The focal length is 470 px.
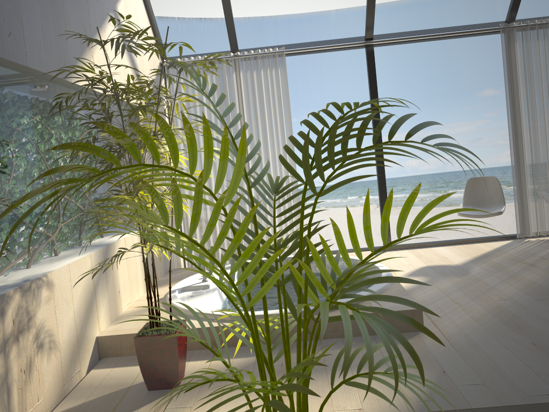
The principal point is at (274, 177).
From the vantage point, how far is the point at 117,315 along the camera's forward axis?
2.99 m

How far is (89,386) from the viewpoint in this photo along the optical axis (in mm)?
2319

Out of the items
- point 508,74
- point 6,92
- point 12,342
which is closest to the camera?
point 12,342

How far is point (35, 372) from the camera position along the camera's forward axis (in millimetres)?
2044

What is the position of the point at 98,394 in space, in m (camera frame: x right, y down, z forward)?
(-0.83, 1.02, 2.23)

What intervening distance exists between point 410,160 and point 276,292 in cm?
1198

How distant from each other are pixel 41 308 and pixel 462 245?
384 centimetres

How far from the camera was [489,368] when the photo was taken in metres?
2.10

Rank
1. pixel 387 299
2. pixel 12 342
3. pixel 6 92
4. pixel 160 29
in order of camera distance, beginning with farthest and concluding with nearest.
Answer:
pixel 160 29 > pixel 6 92 > pixel 12 342 > pixel 387 299

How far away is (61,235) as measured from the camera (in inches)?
97.5

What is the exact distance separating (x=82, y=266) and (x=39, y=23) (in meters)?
1.28

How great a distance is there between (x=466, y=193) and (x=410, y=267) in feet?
3.32

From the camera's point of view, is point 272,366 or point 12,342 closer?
point 272,366

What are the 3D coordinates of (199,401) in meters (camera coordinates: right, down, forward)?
(-0.33, 0.97, 2.06)

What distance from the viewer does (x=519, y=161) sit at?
4624 millimetres

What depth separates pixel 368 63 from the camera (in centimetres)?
472

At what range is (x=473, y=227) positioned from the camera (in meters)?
14.4

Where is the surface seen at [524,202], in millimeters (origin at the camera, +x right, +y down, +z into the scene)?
(2433, 244, 4628)

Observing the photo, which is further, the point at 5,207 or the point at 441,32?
the point at 441,32

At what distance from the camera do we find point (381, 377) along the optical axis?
212 cm

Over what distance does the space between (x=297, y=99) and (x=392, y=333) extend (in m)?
14.4

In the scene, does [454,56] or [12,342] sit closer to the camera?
[12,342]

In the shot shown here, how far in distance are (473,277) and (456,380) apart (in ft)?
5.48
